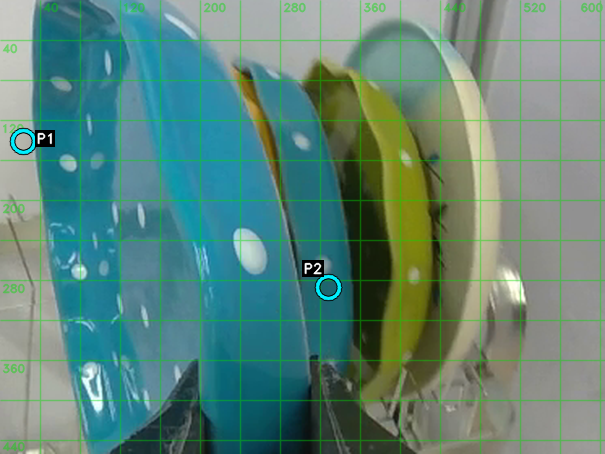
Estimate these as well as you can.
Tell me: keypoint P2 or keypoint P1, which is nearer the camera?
Comparing keypoint P2 with keypoint P1, the nearer to the camera is keypoint P2.

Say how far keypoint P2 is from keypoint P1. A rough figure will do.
In the real scene, keypoint P2 and keypoint P1 are separated by 28 centimeters, point to point.

